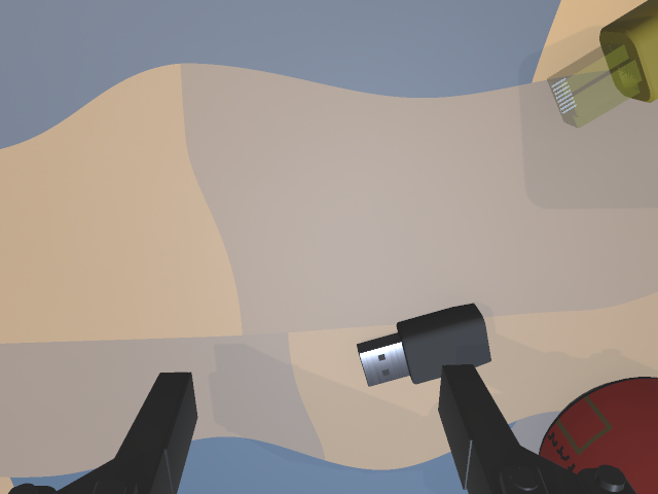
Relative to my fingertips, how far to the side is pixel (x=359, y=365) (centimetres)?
Right: 1.2 cm
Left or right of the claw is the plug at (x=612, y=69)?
Right
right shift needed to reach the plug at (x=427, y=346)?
Yes
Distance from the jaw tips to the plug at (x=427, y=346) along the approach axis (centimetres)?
1.3 cm
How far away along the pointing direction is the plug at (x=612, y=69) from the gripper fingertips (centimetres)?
1.4 cm
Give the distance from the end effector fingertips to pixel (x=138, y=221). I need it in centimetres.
6.0 cm
